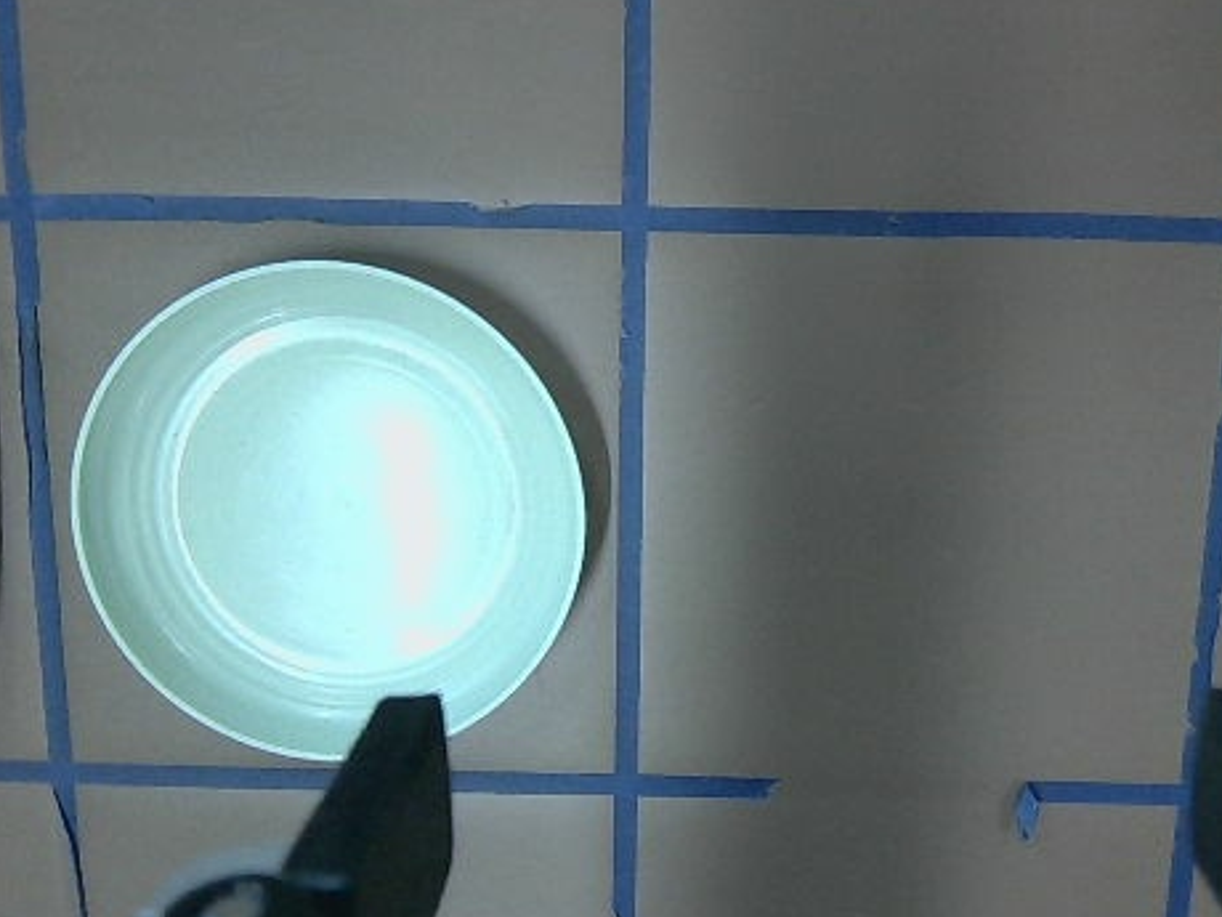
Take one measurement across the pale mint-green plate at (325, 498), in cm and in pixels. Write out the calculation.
Real size ≈ 19.9 cm
Edges: (79, 562), (571, 450)
Size in pixels = √((571 - 79)² + (562 - 450)²) = 505 px
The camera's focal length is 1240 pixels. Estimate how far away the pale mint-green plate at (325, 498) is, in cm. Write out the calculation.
Distance = focal length · real size / size in pixels = 1240 · 19.9 / 505 = 48.9 cm
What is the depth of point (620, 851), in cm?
53.2
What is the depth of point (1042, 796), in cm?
52.6
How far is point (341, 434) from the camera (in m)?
0.494
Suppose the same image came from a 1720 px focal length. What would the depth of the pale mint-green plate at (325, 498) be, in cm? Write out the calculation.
Distance = focal length · real size / size in pixels = 1720 · 19.9 / 505 = 67.8 cm
